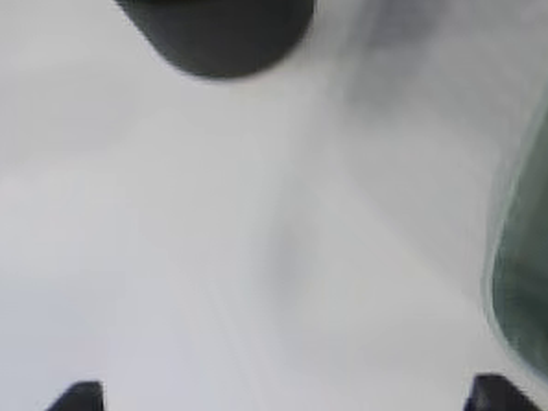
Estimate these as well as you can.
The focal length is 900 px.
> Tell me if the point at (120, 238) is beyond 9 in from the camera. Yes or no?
yes
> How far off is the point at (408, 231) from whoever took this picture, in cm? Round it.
about 38 cm
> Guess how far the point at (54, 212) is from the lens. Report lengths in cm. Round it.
about 40 cm
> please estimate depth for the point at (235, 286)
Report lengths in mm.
about 385 mm
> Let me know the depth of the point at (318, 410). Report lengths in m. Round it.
about 0.37 m
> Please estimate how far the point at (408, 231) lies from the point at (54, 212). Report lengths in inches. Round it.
about 6 in
